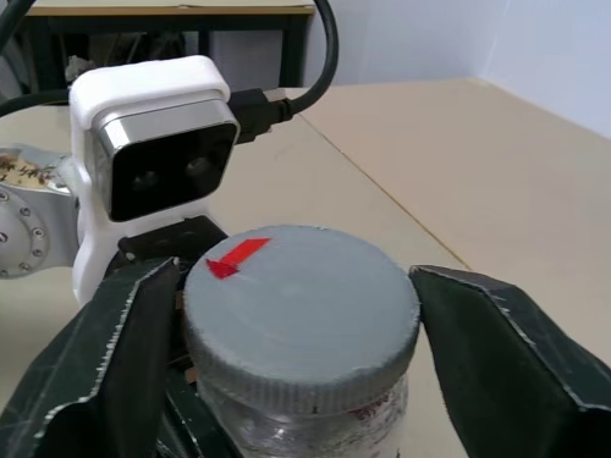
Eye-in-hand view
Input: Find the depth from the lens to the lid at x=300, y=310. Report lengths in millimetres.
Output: Roughly 93 mm.
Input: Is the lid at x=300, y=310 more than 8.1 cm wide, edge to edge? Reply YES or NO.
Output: NO
